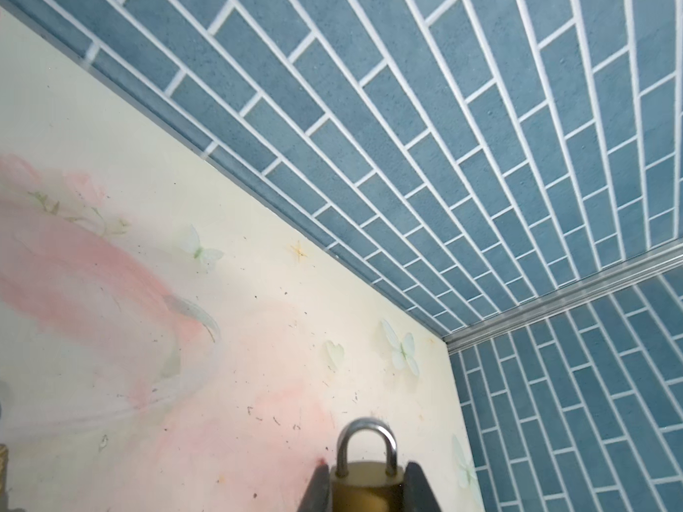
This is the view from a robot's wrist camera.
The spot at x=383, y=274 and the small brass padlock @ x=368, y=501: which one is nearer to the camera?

the small brass padlock @ x=368, y=501

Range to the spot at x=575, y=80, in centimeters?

37.3 cm

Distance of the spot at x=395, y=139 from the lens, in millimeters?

421 mm

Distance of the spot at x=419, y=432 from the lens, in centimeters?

48.8 cm

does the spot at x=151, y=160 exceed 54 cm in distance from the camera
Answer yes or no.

no

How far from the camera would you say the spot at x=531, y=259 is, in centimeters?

59.5 cm

